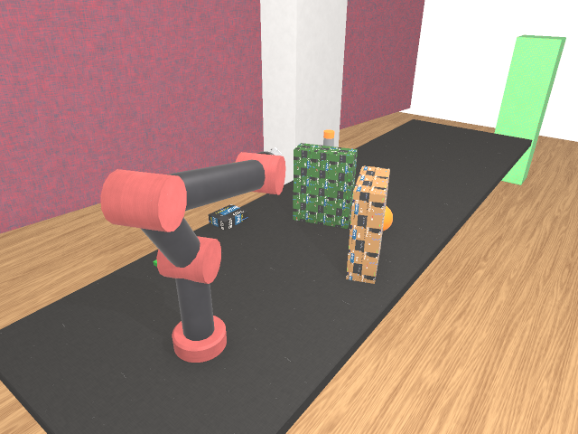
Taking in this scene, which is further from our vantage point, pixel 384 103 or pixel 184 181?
pixel 384 103

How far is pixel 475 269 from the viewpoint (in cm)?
239.2

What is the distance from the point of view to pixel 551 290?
87.74 inches

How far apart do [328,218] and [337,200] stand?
63 mm

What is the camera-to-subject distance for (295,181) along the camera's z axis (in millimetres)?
1161

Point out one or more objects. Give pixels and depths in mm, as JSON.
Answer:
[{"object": "box", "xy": [323, 184], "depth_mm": 1138}]

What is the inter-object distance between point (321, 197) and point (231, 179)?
51.4cm

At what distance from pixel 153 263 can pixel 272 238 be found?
30.3 centimetres

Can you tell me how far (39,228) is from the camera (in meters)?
2.785

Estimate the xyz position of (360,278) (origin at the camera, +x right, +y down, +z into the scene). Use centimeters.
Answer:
(16.0, 13.8, 95.7)

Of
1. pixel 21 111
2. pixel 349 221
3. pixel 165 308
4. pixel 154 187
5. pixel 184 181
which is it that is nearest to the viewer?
pixel 154 187

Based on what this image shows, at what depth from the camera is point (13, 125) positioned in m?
2.572

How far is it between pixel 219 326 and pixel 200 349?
2.31 inches

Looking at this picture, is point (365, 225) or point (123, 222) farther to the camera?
point (365, 225)

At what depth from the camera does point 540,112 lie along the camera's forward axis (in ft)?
10.393

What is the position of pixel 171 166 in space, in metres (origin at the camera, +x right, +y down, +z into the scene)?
(-0.943, -0.401, 3.432)

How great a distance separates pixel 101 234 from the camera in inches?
106.98

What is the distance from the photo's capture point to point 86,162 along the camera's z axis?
2.947 m
